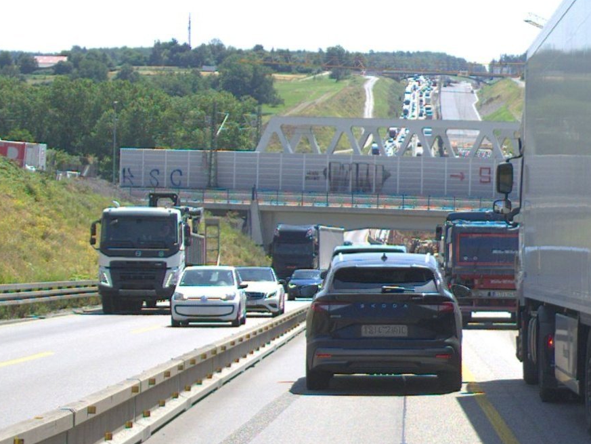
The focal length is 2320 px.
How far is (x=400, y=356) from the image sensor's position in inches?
1013

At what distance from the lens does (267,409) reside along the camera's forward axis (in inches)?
902

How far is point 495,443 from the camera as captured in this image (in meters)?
19.0

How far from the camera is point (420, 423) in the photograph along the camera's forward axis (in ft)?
69.2

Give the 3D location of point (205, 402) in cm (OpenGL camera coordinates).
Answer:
(-88, -175, -2271)

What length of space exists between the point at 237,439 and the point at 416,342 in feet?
22.3

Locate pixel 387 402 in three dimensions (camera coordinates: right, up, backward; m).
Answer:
(0.96, -1.87, -24.22)

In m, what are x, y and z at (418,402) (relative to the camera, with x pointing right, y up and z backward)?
(1.28, -1.88, -24.30)

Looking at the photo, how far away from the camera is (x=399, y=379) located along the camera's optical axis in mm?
28268

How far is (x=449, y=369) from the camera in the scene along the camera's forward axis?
2596 centimetres

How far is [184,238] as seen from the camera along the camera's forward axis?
6992 centimetres

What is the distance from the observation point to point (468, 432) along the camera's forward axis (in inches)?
797

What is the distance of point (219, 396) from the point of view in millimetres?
24400

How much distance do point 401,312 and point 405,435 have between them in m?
5.92
